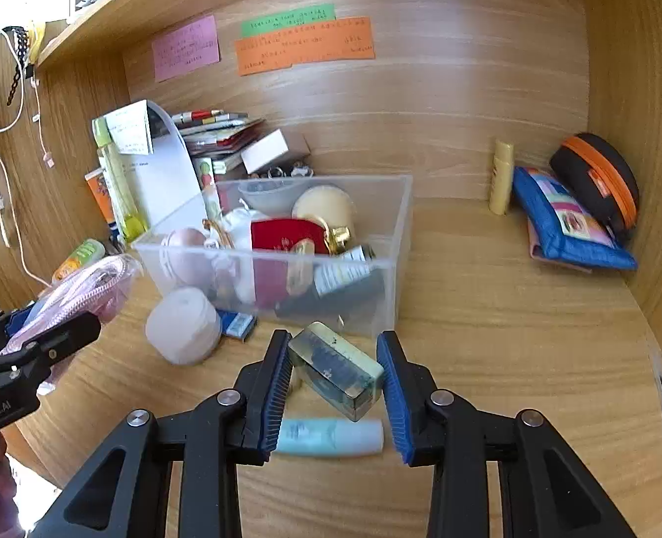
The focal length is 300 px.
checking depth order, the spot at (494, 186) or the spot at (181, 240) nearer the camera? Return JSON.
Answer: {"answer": "spot at (181, 240)"}
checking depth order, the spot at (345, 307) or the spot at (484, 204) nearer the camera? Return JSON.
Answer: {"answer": "spot at (345, 307)"}
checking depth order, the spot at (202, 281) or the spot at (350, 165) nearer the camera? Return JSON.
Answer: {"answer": "spot at (202, 281)"}
